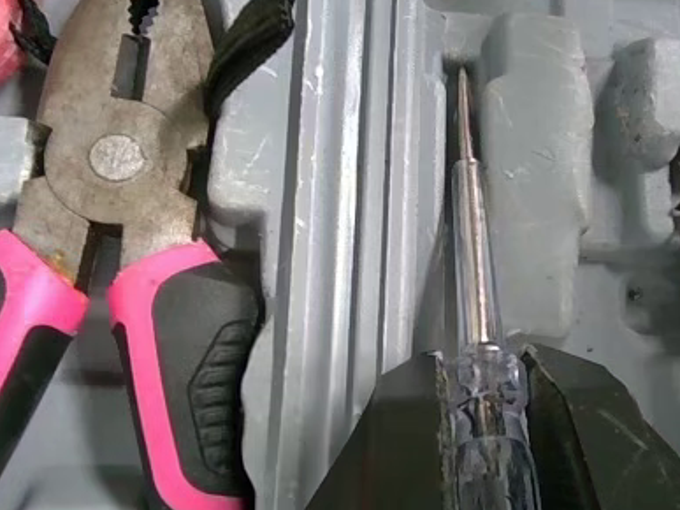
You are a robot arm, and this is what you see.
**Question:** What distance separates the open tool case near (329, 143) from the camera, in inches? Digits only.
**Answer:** 4.6

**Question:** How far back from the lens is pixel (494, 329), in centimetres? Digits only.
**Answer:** 10.5

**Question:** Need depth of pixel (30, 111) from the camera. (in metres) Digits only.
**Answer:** 0.130

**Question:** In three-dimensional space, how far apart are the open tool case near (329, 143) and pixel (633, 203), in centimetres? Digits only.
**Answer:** 5.7

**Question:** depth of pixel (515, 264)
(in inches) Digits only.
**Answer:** 4.4

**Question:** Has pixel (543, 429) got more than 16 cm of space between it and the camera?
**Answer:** No.

